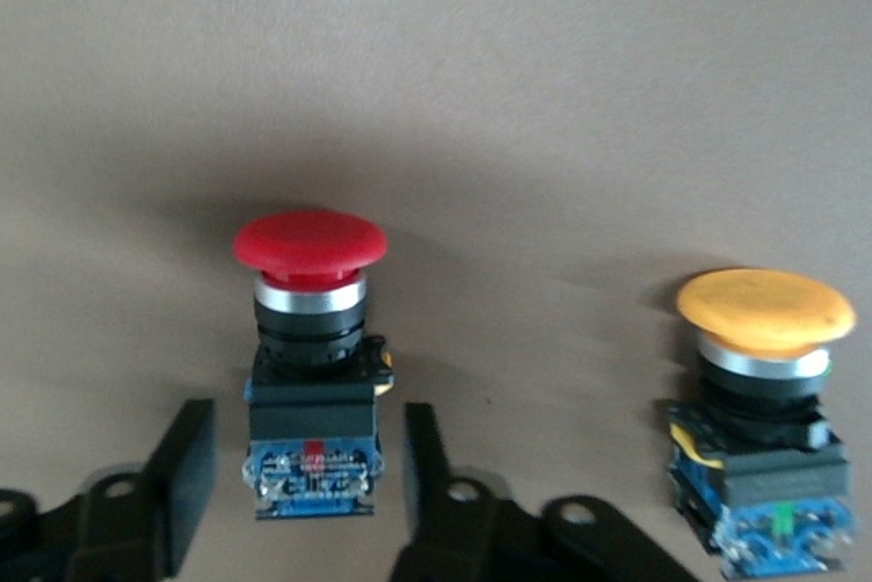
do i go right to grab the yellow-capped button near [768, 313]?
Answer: yes
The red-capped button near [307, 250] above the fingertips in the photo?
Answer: yes
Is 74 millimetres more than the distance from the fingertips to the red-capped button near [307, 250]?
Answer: yes
